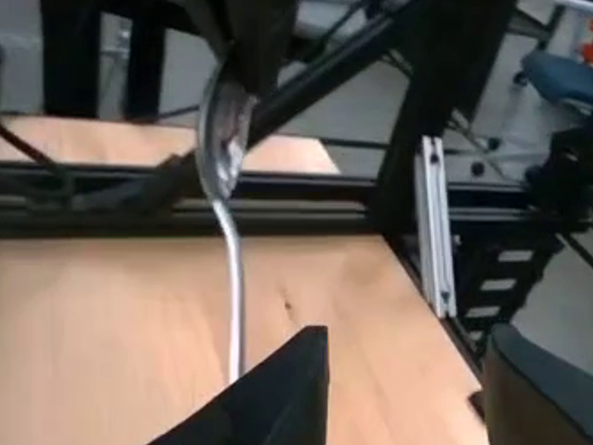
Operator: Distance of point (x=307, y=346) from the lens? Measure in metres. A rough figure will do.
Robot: I'd say 0.09m.
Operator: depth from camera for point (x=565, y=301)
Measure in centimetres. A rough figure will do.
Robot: Its depth is about 200cm.
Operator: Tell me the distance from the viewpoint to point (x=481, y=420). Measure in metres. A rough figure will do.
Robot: Close to 0.38m.
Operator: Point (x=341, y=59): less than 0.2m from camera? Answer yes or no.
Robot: no
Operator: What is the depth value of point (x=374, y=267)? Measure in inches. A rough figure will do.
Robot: That's 20in.
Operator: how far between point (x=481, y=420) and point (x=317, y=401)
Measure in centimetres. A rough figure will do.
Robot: Estimated: 34cm.
